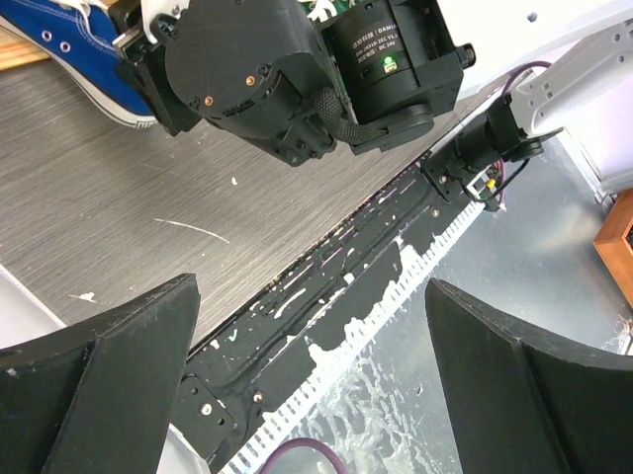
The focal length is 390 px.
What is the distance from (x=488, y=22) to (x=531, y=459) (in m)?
0.214

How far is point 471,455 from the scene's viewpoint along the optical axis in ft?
0.350

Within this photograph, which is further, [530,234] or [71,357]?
[530,234]

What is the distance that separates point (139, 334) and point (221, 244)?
0.330 metres

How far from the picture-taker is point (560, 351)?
79mm

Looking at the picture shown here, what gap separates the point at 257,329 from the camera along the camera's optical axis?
417 mm

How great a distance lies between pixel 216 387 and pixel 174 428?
0.166 ft

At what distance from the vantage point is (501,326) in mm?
96

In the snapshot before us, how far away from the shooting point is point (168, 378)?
11.7 centimetres

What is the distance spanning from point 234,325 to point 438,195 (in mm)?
352

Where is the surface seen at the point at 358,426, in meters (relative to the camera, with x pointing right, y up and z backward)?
(0.047, -0.214, -0.439)

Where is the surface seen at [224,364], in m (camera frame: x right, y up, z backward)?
(-0.094, -0.129, -0.394)

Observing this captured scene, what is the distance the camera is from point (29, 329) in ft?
1.087

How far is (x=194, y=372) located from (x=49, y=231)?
0.189 metres

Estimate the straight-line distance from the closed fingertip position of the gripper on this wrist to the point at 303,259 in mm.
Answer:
311

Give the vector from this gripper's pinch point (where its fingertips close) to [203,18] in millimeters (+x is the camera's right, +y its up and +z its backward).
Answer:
(-50, 117, -26)

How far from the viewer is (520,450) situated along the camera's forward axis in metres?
0.083

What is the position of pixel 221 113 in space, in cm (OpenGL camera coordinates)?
(-4.4, 5.7, -17.7)

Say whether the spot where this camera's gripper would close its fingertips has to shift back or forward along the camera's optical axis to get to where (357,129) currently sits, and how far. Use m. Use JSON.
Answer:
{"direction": "forward", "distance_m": 0.084}

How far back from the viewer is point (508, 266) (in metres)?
0.608

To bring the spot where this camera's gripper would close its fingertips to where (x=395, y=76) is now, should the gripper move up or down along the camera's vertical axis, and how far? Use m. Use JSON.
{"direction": "up", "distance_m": 0.108}

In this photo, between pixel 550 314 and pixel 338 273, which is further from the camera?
pixel 550 314

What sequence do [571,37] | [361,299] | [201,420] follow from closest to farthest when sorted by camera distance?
1. [571,37]
2. [201,420]
3. [361,299]

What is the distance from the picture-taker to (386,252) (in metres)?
0.510

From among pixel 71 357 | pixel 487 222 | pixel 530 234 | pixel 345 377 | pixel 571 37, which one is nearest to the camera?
pixel 71 357

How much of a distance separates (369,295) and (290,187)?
6.54 inches

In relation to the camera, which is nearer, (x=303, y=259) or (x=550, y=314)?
(x=303, y=259)
